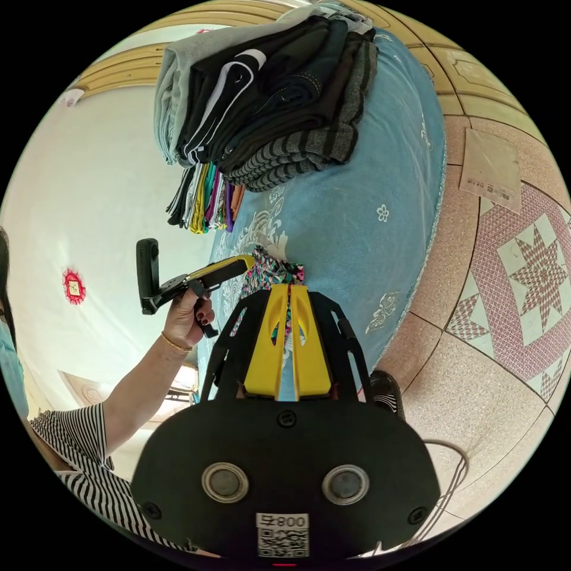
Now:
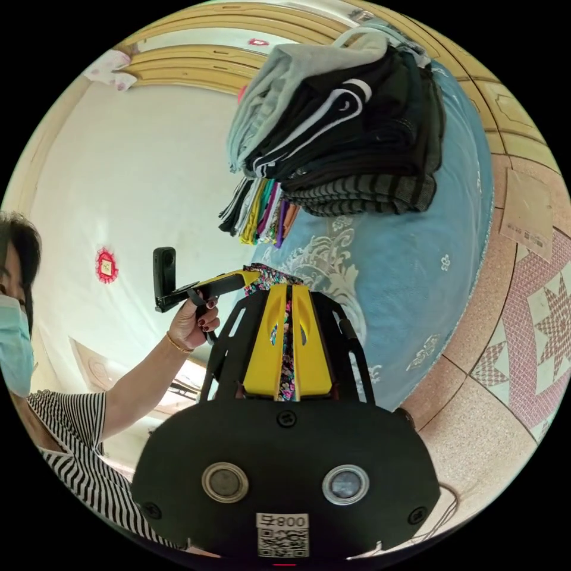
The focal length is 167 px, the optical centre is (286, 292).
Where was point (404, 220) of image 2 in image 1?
[326, 175]
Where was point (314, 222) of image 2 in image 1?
[256, 198]
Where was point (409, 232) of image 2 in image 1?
[333, 187]
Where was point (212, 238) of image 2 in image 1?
[168, 234]
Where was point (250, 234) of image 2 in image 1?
[198, 223]
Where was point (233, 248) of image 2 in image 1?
[191, 240]
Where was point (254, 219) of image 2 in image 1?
[200, 207]
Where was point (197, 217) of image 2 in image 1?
[150, 216]
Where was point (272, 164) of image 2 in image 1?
[201, 148]
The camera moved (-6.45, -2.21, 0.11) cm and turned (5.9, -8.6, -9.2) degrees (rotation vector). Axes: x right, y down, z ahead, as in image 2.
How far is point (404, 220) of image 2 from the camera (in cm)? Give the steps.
In image 1: (326, 175)
Lens distortion: too large to triangulate
Depth ≈ 19.5 cm
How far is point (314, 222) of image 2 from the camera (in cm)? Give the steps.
In image 1: (256, 198)
Lens distortion: too large to triangulate
Depth ≈ 47.4 cm
